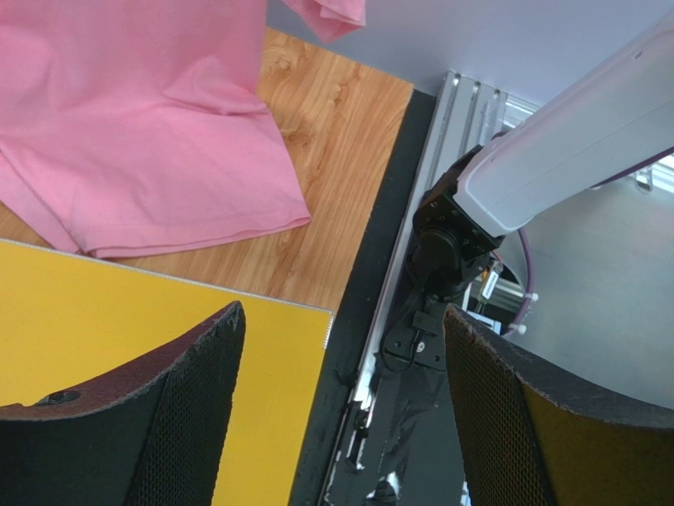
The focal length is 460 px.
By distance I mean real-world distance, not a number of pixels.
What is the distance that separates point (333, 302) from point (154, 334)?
0.627ft

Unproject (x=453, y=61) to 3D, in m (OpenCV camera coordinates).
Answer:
(0.160, -0.262, 0.620)

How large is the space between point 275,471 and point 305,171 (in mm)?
332

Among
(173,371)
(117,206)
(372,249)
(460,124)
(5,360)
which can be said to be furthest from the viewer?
(460,124)

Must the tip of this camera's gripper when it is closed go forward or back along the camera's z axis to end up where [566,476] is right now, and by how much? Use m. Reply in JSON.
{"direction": "back", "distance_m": 0.084}

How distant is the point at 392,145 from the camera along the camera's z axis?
55.7 centimetres

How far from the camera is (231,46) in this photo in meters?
0.472

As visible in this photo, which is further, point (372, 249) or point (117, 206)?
point (372, 249)

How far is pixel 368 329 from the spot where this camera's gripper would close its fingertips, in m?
0.312

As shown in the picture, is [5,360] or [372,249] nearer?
[5,360]

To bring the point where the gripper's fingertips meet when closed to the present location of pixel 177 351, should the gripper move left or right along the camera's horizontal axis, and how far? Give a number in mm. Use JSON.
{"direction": "left", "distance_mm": 38}

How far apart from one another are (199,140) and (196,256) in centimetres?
12.9

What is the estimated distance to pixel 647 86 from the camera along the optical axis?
21.8cm

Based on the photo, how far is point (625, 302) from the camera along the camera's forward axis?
1.690 ft

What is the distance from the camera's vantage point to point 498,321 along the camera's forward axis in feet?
1.556

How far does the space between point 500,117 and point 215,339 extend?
1.943 ft

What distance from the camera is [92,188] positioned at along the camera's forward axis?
44.8cm

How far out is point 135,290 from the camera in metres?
0.318

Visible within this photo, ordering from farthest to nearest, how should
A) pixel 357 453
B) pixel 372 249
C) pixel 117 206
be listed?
pixel 372 249 → pixel 117 206 → pixel 357 453

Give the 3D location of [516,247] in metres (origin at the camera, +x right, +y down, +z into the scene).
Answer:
(0.208, -0.007, 0.523)

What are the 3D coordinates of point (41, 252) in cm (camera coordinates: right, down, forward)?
(-21.3, 0.0, 32.9)

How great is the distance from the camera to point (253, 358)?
29.7 cm

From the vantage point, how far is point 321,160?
52.6 centimetres

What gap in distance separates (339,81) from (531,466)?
570 millimetres

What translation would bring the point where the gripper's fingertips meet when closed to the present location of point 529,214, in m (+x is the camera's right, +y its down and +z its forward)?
(0.134, -0.047, 0.170)

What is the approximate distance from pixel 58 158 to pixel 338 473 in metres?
0.401

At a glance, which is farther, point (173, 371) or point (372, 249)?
point (372, 249)
